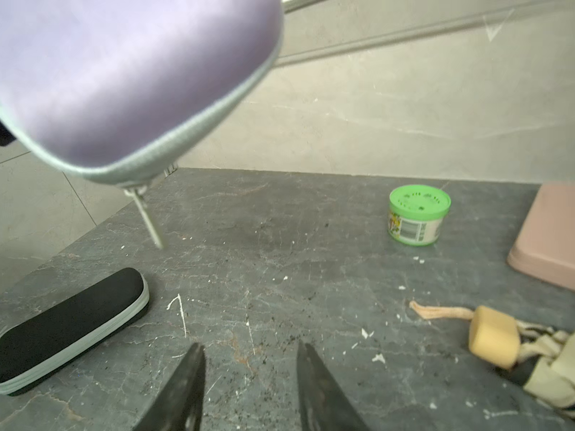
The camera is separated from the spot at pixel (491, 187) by 43 centimeters.
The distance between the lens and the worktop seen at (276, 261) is 36 centimeters.
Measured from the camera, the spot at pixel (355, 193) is 47 centimeters away.
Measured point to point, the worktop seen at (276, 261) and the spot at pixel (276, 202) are 15 centimeters apart.
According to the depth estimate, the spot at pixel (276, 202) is 48 centimeters from the camera.
